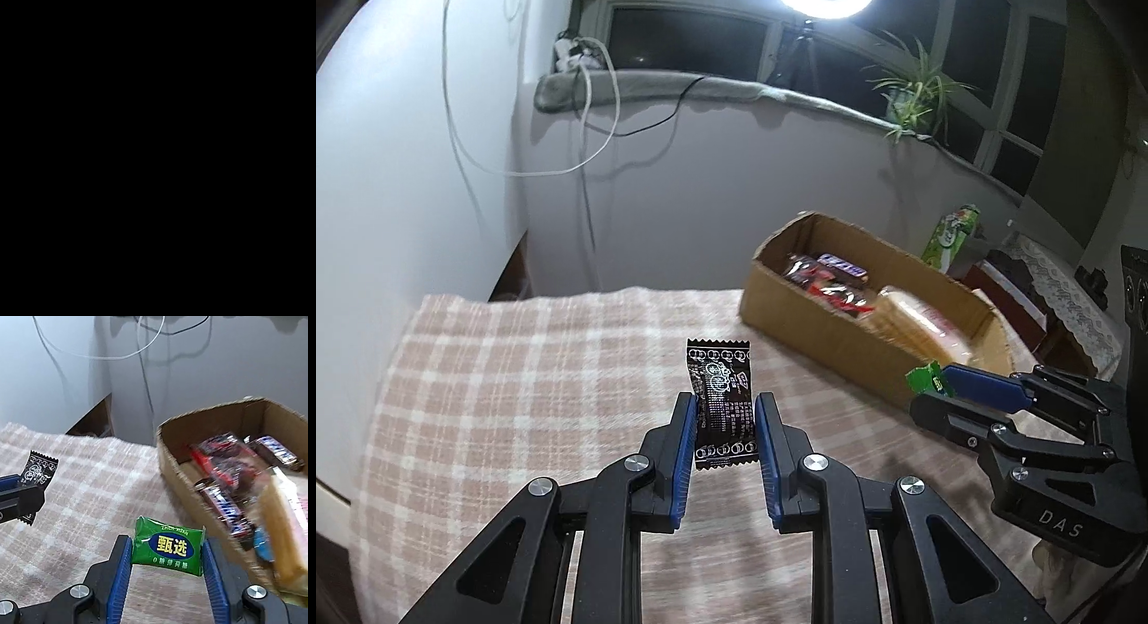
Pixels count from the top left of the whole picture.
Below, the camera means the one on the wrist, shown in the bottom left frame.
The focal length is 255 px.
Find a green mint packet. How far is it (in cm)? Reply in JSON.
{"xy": [168, 551], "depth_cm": 11.8}
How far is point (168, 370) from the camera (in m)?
0.65
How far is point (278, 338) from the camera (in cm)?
48.5
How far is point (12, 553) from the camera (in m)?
0.22
